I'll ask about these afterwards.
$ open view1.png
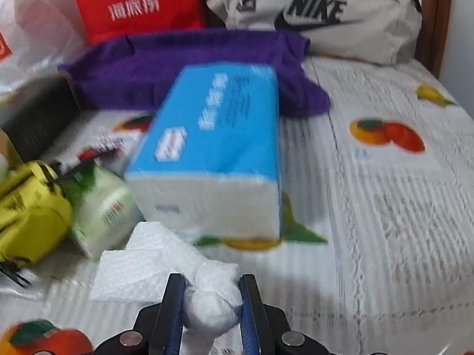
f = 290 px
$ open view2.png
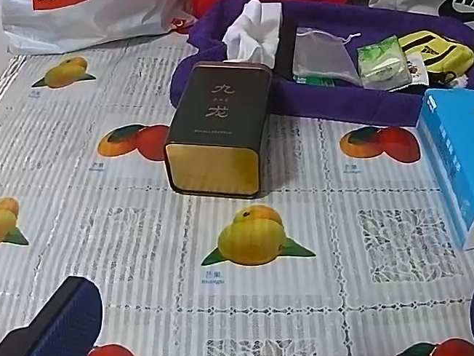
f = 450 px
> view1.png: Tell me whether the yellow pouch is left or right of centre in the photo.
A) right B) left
B
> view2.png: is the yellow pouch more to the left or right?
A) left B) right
B
